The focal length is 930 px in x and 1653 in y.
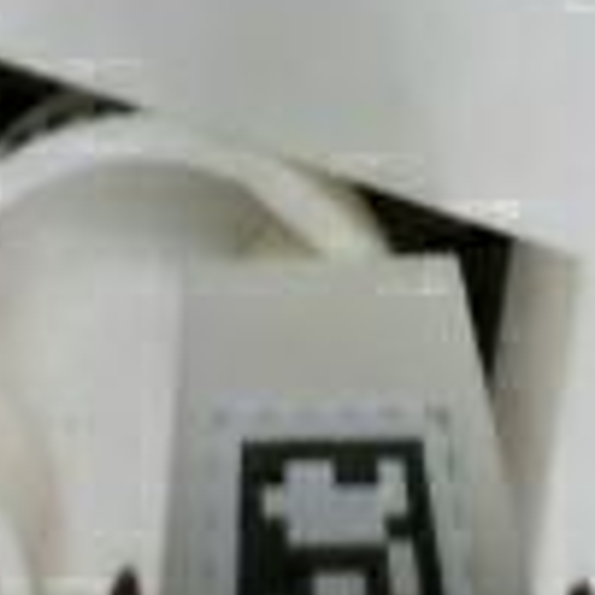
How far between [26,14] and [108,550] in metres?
0.055

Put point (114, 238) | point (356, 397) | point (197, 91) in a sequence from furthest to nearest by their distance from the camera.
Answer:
1. point (114, 238)
2. point (197, 91)
3. point (356, 397)

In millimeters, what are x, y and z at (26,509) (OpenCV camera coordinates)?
(-39, 17, 135)

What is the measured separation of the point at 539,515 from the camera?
0.433 feet

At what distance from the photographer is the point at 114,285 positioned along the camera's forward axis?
0.144 meters

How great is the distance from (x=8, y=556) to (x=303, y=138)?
0.052 meters

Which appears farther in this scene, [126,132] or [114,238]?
[114,238]

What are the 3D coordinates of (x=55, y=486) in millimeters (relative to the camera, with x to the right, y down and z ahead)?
(-38, 17, 147)

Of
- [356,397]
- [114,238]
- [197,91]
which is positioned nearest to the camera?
[356,397]

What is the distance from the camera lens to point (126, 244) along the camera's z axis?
0.143m

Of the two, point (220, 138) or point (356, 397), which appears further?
point (220, 138)

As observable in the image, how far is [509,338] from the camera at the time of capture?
0.491 ft

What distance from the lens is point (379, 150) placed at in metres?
0.122

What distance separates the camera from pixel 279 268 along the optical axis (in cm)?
12.3

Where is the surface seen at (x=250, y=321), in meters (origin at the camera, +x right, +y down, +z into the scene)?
(-0.005, 0.001, 0.094)

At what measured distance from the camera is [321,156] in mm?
121

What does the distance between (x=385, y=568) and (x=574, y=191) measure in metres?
0.058

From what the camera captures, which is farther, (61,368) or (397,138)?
(61,368)

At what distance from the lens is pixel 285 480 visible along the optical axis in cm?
8.3

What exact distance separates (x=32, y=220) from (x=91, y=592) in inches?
1.42

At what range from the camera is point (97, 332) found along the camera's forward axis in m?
0.146

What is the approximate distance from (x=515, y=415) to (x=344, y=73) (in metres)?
0.046
